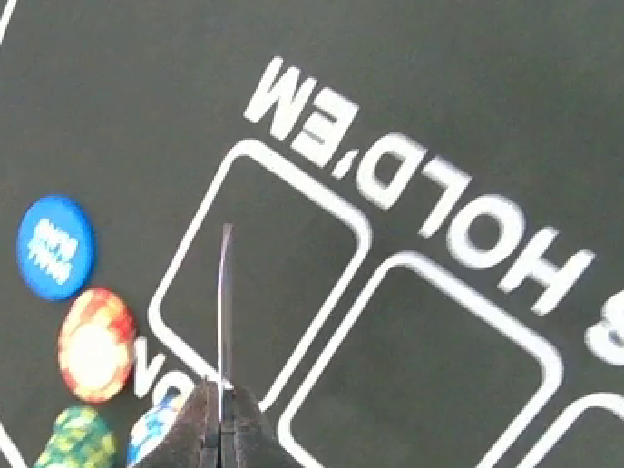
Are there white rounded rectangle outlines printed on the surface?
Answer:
Yes, white rounded rectangle outlines are printed on it.
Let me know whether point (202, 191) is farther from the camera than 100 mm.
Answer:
yes
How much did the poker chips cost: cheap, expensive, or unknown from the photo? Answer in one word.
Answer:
Unknown
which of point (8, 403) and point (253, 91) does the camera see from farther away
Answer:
point (8, 403)
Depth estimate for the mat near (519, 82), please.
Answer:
241 mm
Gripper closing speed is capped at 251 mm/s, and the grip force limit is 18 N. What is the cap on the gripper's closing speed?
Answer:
251 mm/s
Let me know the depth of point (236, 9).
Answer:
288 mm
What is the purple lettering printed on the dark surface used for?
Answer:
The lettering is white, not purple.
